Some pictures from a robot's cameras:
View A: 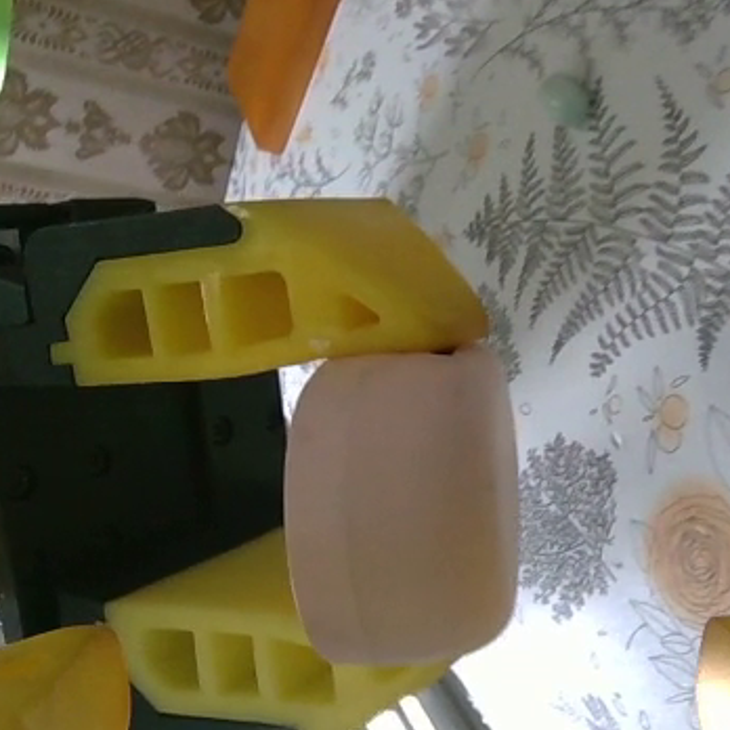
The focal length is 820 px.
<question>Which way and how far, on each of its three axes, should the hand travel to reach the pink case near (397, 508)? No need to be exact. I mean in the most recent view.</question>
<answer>2 mm left, then 10 mm up, then 15 mm forward</answer>
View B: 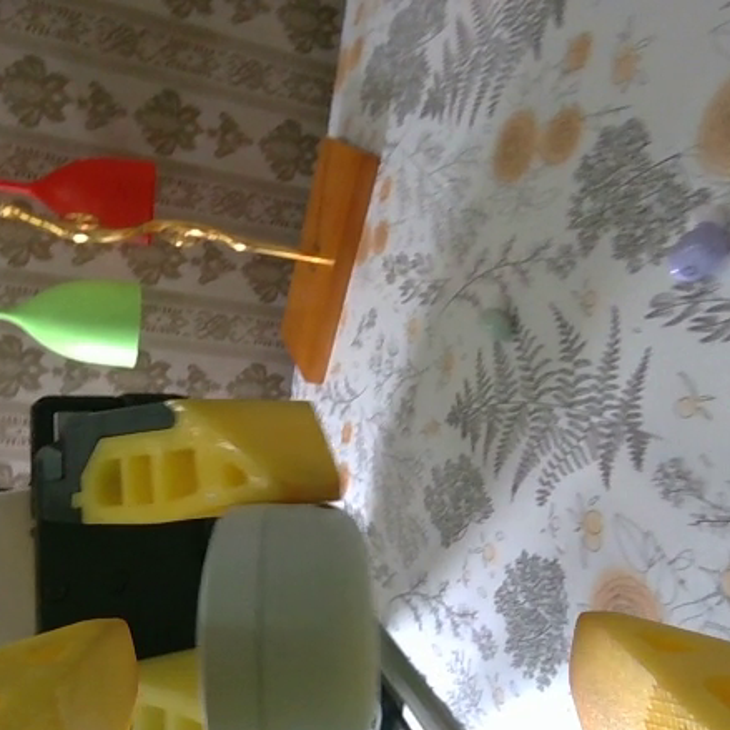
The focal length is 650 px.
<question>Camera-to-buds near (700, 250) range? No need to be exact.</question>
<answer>228 mm</answer>
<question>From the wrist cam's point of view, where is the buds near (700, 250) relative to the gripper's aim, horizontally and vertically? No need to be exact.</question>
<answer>126 mm right, then 23 mm up</answer>
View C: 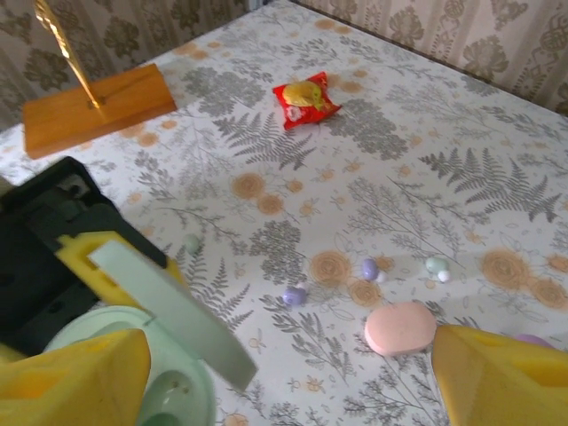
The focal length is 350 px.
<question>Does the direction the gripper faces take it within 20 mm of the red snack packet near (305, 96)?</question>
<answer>no</answer>
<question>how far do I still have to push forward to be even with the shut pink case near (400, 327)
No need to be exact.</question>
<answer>152 mm</answer>
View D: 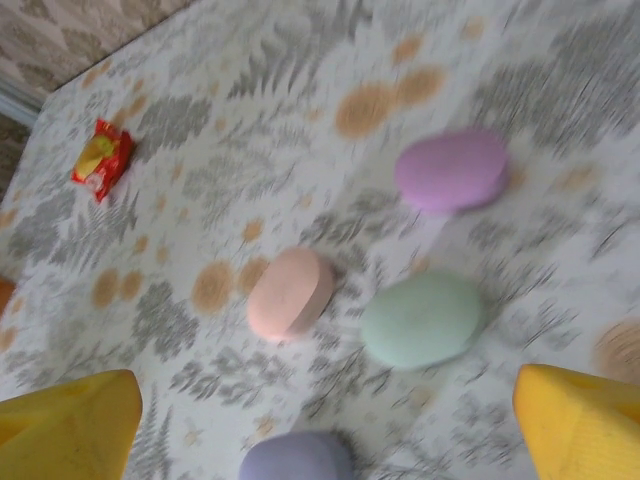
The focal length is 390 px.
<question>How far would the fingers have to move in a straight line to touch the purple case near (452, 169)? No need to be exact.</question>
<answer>144 mm</answer>
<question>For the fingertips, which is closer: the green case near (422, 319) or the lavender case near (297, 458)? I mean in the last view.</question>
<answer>the green case</answer>
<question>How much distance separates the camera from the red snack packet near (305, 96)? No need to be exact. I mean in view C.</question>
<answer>482 mm</answer>
